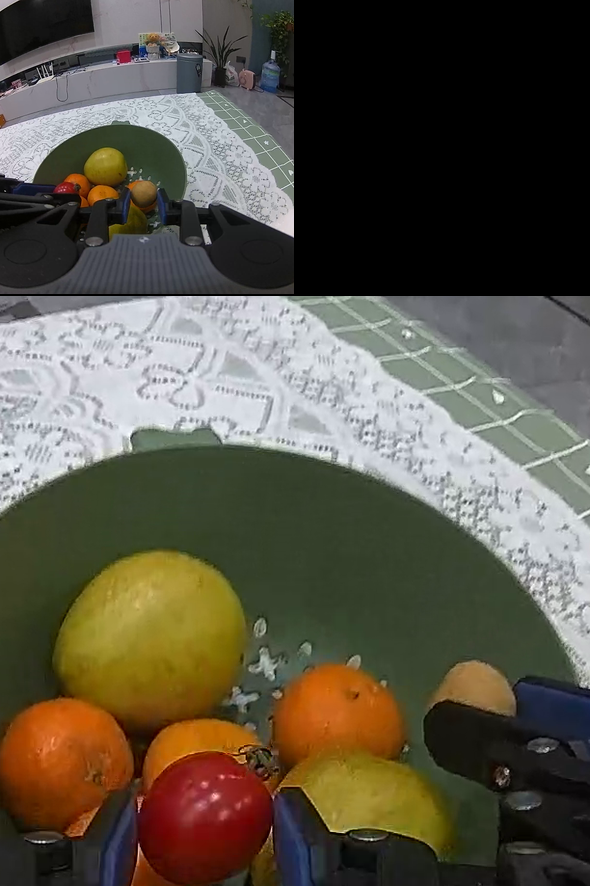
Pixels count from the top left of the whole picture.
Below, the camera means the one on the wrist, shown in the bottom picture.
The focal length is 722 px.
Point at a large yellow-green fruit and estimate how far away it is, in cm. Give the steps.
Position in the image: (149, 640)
Endpoints: (76, 595), (235, 685)
Apparent size = √((235 - 76)² + (685 - 595)²) = 183 px
Real size ≈ 6.2 cm
Distance = focal length × real size / apparent size = 722 × 6.2 / 183 = 24.5 cm
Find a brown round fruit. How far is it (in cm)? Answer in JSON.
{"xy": [472, 686], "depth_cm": 18.5}
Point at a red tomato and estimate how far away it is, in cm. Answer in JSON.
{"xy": [203, 818], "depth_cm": 14.5}
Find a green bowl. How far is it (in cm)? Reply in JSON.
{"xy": [305, 512], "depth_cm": 27.1}
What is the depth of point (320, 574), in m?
0.284
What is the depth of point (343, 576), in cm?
28.0
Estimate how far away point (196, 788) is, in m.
0.148
